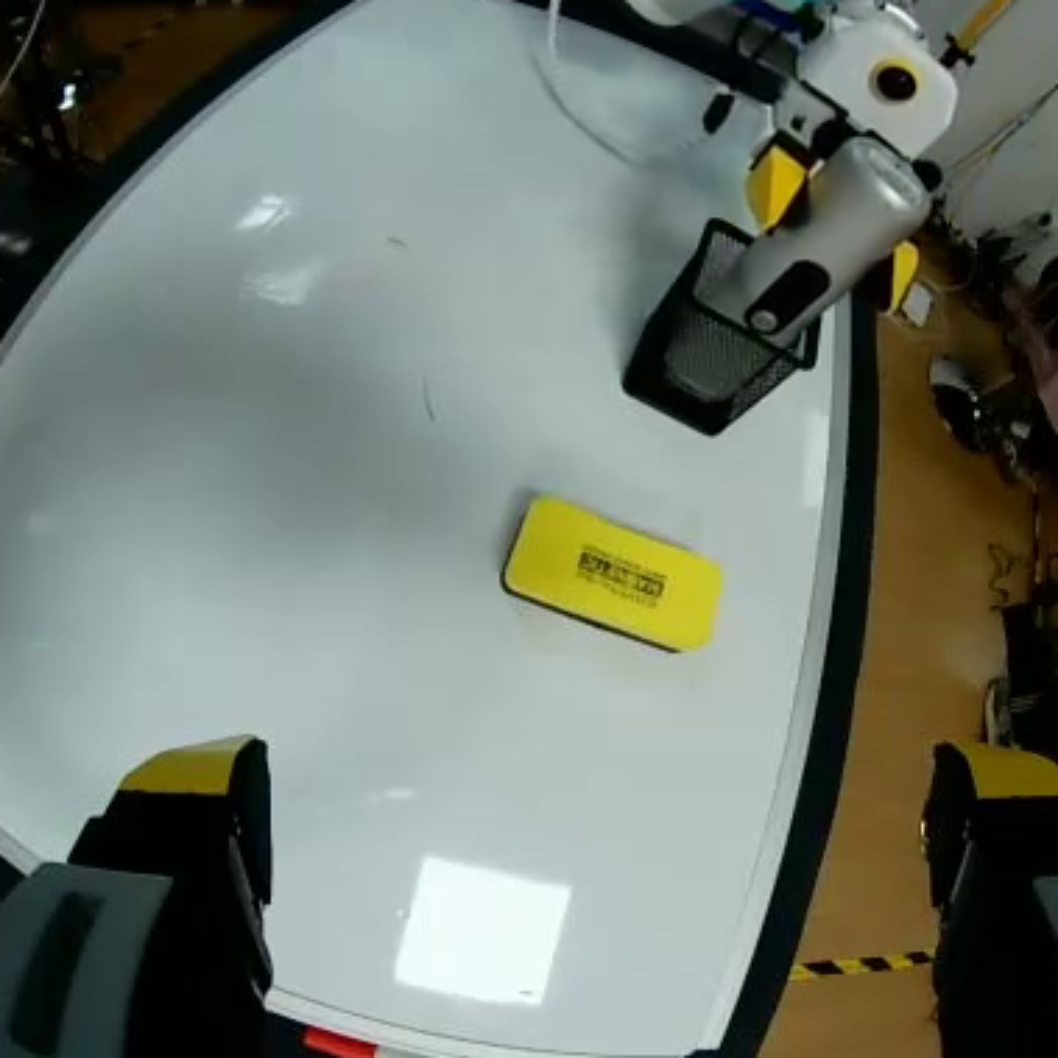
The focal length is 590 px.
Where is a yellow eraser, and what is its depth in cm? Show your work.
Location: (576, 565)
Endpoints: (518, 539), (713, 617)
Apparent size = √((713 − 518)² + (617 − 539)²) = 210 px
Actual size ≈ 10.9 cm
Distance = focal length × actual size ÷ apparent size = 590 × 10.9 ÷ 210 = 30.6 cm
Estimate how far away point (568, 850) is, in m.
0.260
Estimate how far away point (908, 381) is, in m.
1.705
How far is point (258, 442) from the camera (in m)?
0.278
